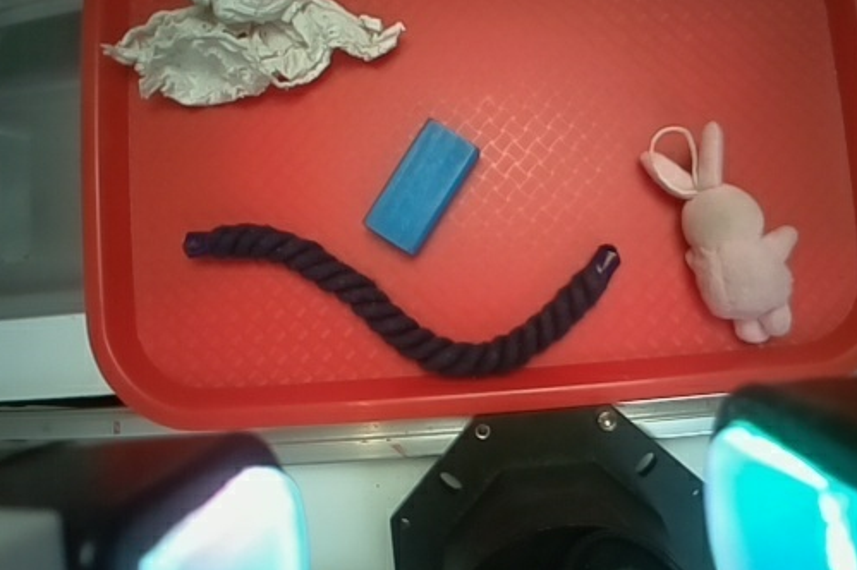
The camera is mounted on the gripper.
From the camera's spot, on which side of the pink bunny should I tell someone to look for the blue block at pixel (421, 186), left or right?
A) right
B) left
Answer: B) left
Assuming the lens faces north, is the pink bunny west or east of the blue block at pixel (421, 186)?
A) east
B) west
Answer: A) east
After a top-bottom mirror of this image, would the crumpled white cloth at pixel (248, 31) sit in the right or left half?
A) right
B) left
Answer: B) left
